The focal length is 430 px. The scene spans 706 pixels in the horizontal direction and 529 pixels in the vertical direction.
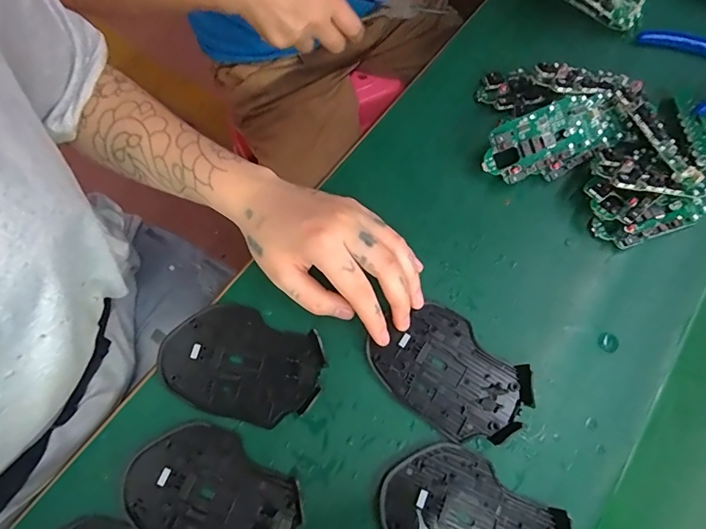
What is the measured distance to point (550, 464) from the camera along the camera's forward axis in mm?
281

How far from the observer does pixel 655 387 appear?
0.295m

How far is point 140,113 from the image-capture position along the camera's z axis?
353 mm

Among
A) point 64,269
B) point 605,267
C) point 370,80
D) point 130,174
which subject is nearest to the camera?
point 64,269

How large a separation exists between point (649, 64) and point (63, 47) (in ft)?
1.689

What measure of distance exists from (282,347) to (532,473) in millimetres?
190

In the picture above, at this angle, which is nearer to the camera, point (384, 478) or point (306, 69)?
point (384, 478)

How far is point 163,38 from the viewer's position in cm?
67.3

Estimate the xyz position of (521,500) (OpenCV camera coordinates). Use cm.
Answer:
(10.8, 15.1, 27.0)

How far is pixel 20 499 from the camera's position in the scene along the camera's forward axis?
38.1cm

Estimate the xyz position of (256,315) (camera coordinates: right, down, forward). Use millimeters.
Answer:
(-71, 38, 323)

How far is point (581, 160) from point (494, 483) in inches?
10.39

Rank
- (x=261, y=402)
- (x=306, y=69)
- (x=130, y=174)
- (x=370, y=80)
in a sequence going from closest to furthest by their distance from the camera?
(x=261, y=402), (x=130, y=174), (x=306, y=69), (x=370, y=80)

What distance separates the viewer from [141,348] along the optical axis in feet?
1.428

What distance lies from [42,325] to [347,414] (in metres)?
0.200

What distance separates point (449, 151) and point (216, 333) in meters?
0.248

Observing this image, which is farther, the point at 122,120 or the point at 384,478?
the point at 122,120

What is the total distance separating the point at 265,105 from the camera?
61.6cm

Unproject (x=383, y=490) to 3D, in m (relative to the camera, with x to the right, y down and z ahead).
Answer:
(0.021, 0.147, 0.277)

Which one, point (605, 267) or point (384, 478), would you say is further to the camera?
point (605, 267)

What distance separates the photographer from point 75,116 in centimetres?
35.0

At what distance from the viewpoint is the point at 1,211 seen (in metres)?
0.216

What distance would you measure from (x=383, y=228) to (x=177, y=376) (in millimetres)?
178
